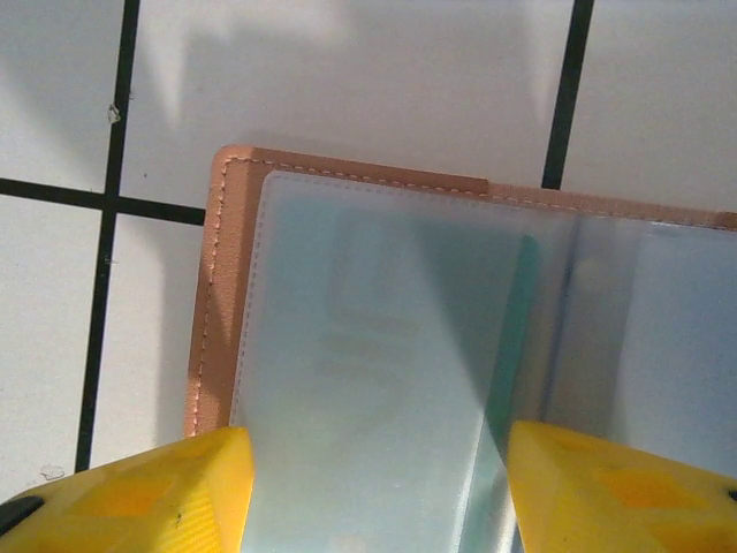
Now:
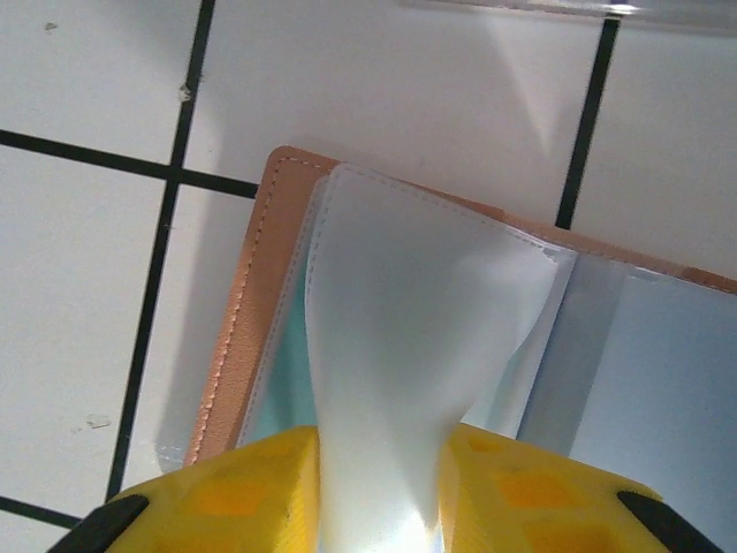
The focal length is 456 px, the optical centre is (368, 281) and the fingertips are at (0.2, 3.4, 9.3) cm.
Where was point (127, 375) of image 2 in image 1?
[78, 422]
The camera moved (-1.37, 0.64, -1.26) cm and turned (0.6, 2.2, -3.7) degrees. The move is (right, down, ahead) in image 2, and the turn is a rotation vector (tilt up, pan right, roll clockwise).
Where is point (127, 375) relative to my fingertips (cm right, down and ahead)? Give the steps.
In image 1: (78, 422)
Lens distortion: small
Corrected for the turn = (78, 422) rotated by (-0.6, -2.2, 3.7) degrees = (43, 411)
Shift in x = 43 - 127 = -84 px
Pixels from centre = 43 - 368 = -325 px
Depth = (focal length * move right - pixels from centre * move ahead) / shift = (456 * (-1.37) - (-325) * (-1.26)) / (-84) = (-624.72 - 409.5) / (-84) = -1034.22 / (-84) = 12.3 cm
Right of the camera = (x - centre x) * depth / focal length = (127 - 368) * 12.3 / 456 = -6.5 cm
Down from the camera = (y - centre y) * depth / focal length = (375 - 281) * 12.3 / 456 = 2.5 cm
Offset = (right, down, depth) - fingertips = (-6.5, 2.5, 12.3) - (0.2, 3.4, 9.3) = (-6.7, -0.9, 3.0) cm
Between the fingers? no
